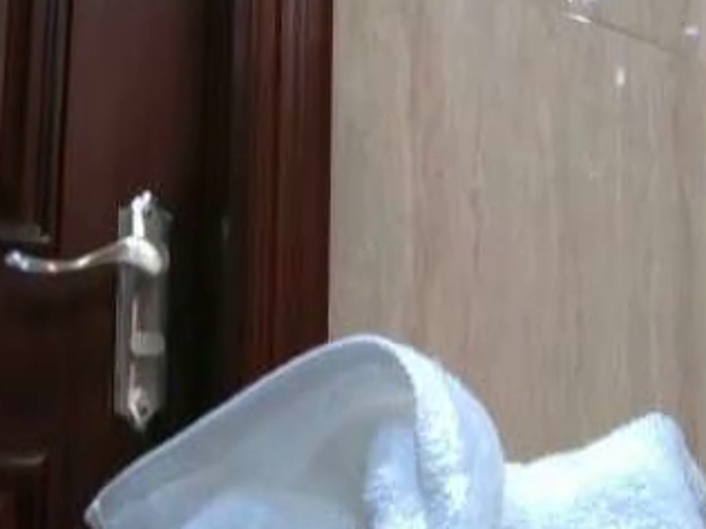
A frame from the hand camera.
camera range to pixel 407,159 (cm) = 62.5
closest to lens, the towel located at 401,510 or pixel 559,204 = towel located at 401,510
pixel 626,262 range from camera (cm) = 71.1
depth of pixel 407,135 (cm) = 62.8
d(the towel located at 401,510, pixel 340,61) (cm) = 45.8
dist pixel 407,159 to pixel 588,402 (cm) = 24.4
